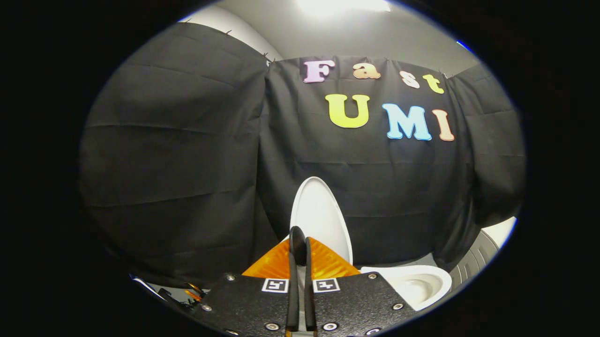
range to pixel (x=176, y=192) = 51.2 cm
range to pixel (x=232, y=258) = 72.8 cm
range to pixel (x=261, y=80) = 94.4 cm
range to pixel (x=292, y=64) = 96.8 cm
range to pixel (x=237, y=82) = 75.8 cm
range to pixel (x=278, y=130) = 98.2 cm
